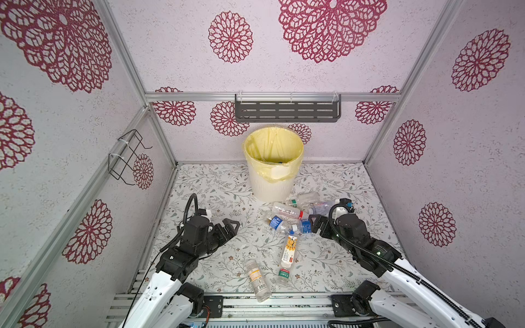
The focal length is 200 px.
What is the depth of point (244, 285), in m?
0.805
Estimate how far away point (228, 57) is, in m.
0.833
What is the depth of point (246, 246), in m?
0.906
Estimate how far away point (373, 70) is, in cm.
87.8
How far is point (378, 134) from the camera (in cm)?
111.5
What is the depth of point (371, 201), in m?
1.070
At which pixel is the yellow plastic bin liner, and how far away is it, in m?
(274, 153), 1.079 m
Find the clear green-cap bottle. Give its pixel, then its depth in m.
(310, 197), 1.075 m
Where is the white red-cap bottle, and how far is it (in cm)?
(289, 210), 96.0 cm
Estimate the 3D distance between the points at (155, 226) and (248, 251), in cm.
47.9
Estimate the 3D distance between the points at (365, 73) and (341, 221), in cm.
70.1
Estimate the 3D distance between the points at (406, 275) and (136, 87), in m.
1.160
